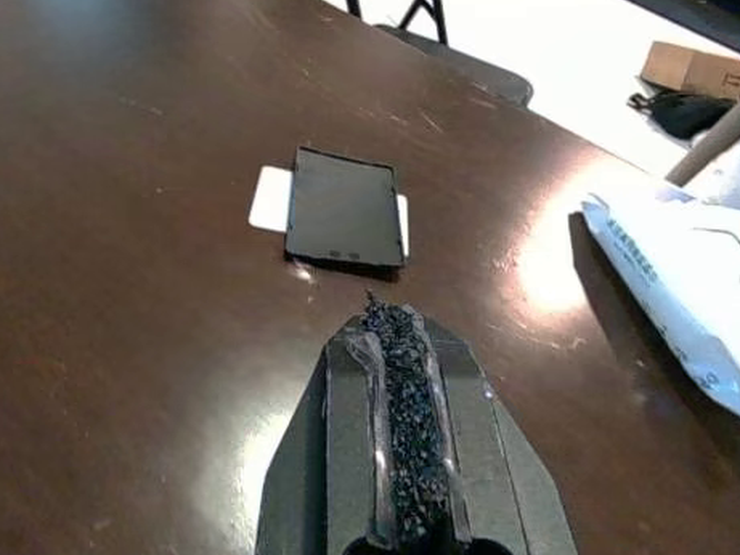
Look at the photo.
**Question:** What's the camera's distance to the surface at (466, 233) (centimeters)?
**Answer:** Approximately 34.7 centimeters.

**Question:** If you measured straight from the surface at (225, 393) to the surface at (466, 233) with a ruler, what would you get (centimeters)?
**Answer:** Approximately 16.5 centimeters.

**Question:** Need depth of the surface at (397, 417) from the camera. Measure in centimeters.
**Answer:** Approximately 8.0 centimeters.

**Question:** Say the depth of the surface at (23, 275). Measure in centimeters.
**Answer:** Approximately 25.0 centimeters.

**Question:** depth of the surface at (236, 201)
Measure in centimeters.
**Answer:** Approximately 31.8 centimeters.

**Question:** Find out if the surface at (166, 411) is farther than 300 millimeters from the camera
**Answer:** No.

